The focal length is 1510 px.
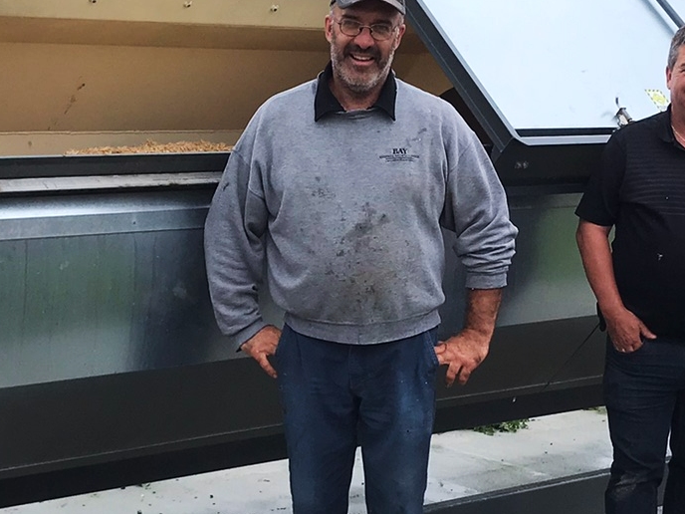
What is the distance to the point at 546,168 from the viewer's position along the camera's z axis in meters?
4.36

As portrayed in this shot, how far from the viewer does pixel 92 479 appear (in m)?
4.23

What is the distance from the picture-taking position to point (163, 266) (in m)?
3.74

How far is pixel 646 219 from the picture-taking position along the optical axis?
4.25 meters

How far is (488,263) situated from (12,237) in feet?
3.96

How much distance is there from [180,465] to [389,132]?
4.25ft

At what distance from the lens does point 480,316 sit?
3.92m

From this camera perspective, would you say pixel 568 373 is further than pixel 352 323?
Yes

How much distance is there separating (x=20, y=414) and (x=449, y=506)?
58.1 inches

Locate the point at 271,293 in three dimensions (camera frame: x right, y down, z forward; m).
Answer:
(-0.18, 0.09, 3.79)

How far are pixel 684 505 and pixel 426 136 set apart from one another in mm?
1607

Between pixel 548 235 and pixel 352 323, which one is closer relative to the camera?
pixel 352 323

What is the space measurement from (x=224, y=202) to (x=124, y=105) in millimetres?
1486

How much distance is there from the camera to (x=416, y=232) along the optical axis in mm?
3722

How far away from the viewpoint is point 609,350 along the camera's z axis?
14.5 ft

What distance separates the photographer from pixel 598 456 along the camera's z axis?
684 centimetres

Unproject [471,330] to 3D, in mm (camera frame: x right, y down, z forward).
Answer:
(338, 192, 3945)

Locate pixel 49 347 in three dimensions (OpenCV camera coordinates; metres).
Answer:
(-0.69, 0.21, 3.57)

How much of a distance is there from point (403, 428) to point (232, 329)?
0.50 m

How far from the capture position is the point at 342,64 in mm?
3695
